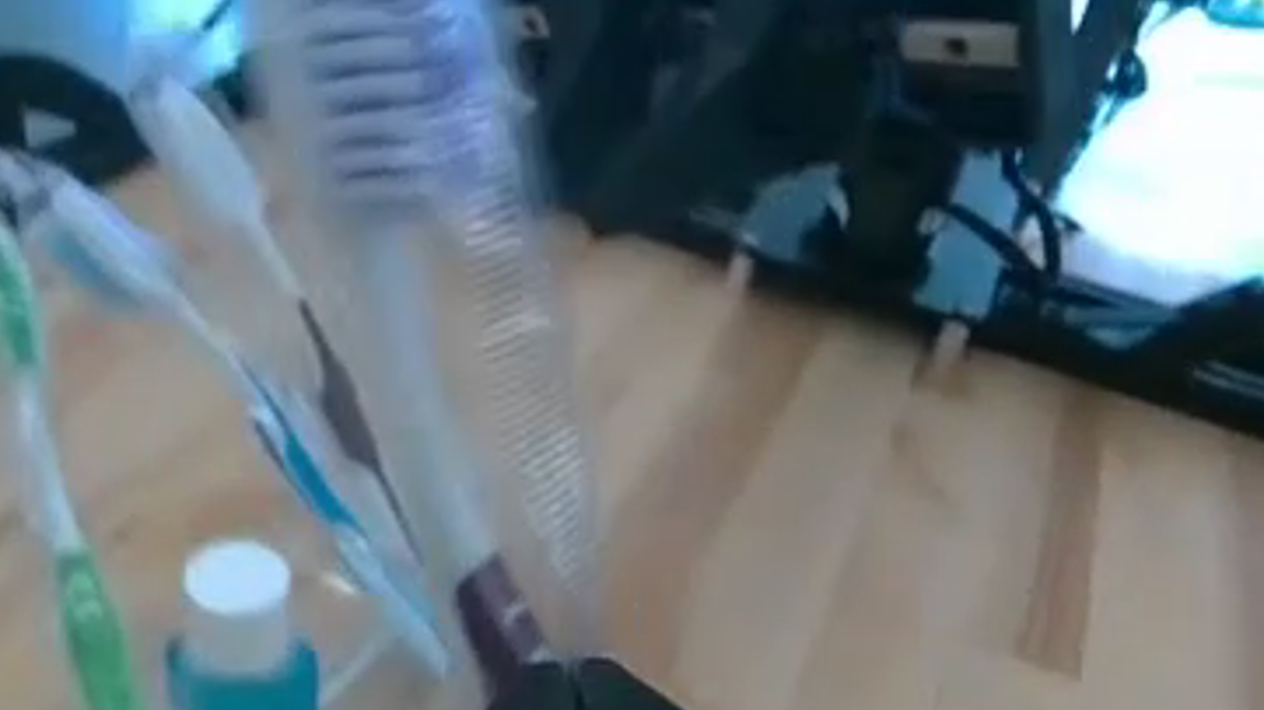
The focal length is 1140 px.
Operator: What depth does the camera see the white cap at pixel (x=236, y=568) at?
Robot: About 0.243 m.
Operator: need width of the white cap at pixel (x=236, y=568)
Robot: About 0.020 m.
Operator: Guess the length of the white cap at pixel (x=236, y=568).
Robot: About 0.028 m.
